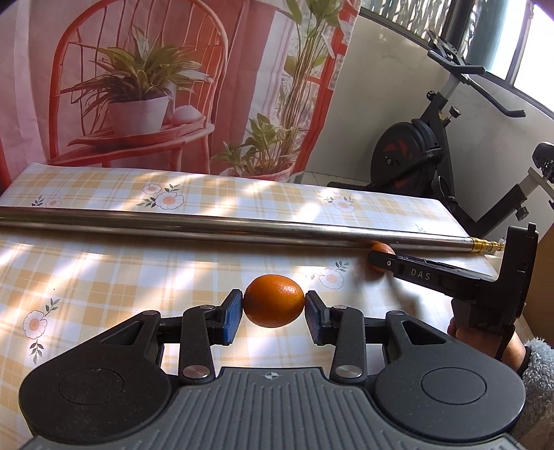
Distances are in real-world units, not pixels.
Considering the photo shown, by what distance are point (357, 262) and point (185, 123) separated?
0.502 metres

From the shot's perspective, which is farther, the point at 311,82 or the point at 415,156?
the point at 415,156

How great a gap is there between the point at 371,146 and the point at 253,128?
3.094ft

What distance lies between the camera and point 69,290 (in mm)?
192

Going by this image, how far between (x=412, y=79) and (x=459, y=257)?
1.262m

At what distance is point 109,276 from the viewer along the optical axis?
218mm

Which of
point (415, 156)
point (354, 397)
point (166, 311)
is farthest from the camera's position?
point (415, 156)

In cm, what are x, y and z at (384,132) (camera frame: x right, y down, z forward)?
(61.6, -56.0, 124.7)

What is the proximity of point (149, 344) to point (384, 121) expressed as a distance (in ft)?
5.109

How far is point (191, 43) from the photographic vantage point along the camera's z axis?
42.3cm

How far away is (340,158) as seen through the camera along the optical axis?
4.667ft

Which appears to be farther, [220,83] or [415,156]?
[415,156]

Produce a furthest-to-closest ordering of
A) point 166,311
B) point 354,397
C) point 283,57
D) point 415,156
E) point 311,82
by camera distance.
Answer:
1. point 415,156
2. point 311,82
3. point 283,57
4. point 166,311
5. point 354,397

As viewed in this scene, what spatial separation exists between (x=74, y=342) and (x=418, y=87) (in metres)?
1.695

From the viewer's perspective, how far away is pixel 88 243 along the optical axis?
0.780ft

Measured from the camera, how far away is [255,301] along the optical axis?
0.136 m

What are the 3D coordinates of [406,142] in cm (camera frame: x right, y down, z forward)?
(65.4, -44.5, 108.5)

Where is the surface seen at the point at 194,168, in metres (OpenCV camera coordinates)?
(-0.212, -0.178, 0.670)

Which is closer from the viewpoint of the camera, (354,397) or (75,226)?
(354,397)

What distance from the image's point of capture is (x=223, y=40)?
46.5cm

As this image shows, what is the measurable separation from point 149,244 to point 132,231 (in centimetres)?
2.4

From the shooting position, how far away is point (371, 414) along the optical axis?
0.143 feet

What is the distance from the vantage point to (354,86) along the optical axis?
115.2cm
